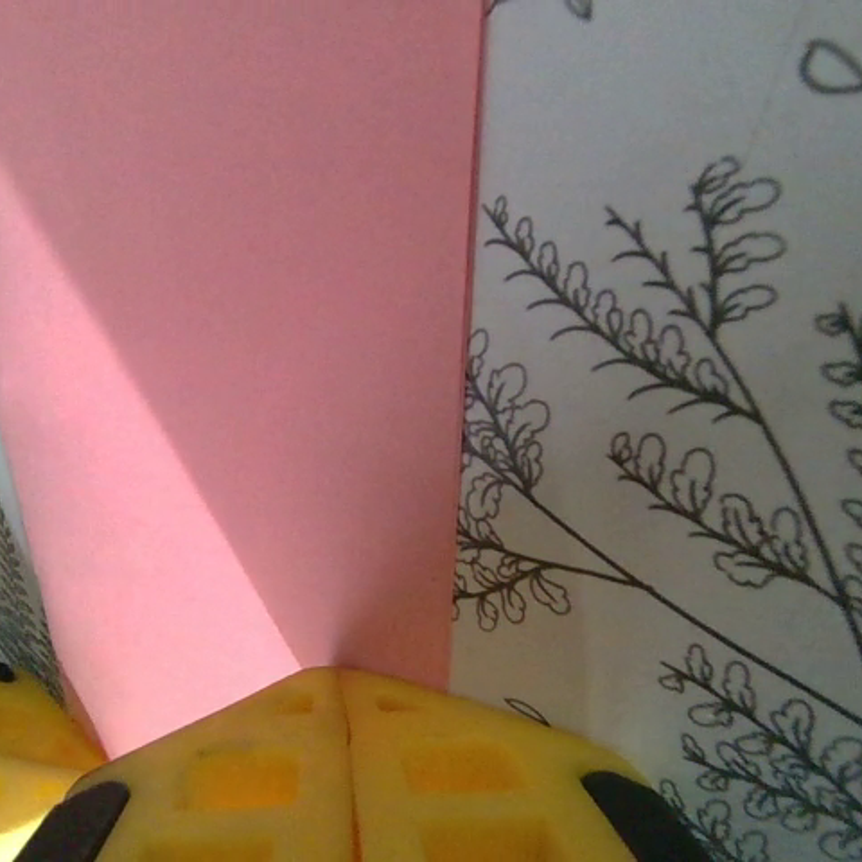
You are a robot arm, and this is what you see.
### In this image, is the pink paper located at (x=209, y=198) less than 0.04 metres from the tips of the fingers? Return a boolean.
False

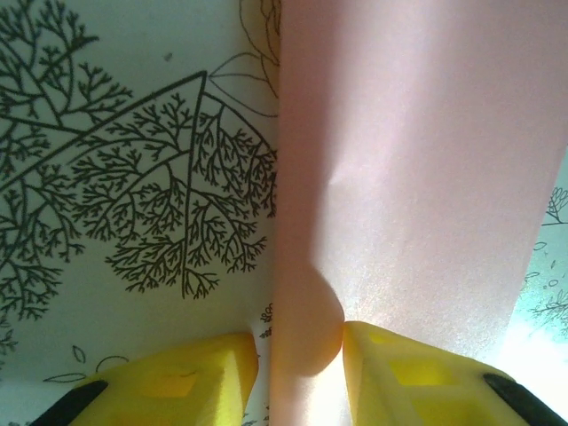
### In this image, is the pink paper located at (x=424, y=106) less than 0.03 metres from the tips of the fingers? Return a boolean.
False

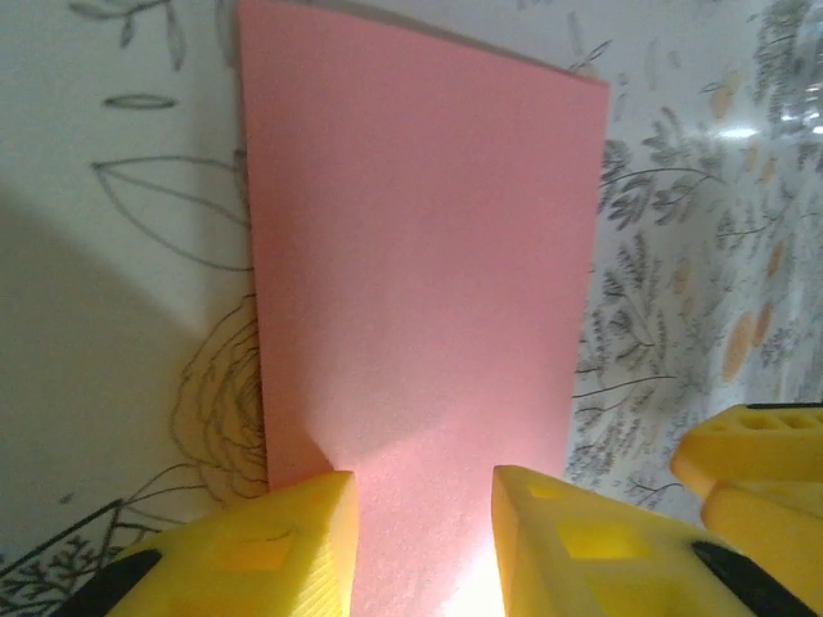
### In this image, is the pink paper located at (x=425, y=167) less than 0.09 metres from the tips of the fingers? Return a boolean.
True

